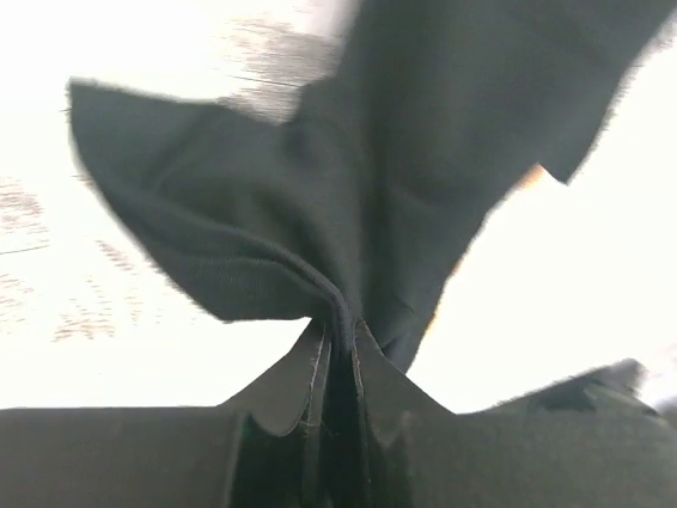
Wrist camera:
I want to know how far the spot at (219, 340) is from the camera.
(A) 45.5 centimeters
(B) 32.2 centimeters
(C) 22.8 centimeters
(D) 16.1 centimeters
(B) 32.2 centimeters
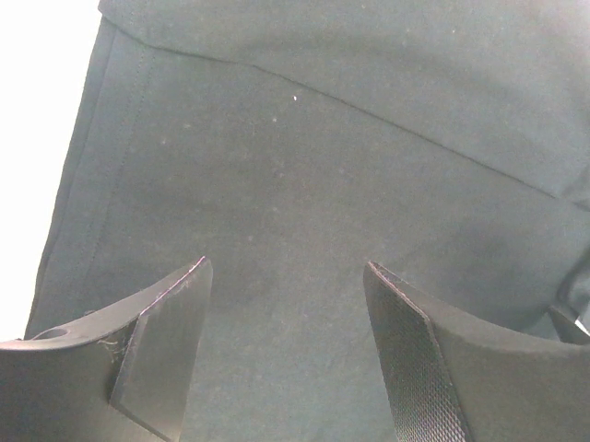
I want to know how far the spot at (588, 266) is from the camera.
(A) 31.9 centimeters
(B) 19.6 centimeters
(A) 31.9 centimeters
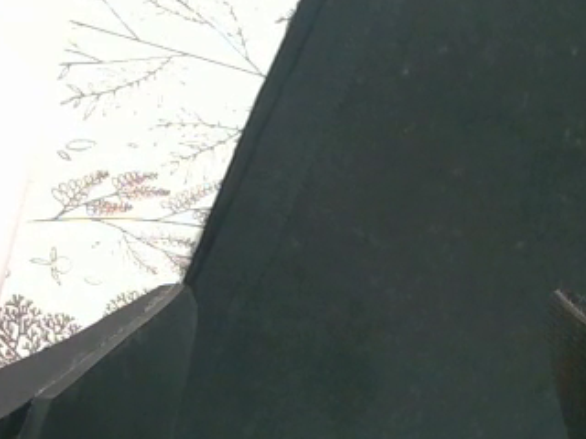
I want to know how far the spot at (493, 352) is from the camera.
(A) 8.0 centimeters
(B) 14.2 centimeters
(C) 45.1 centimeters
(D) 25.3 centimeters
(D) 25.3 centimeters
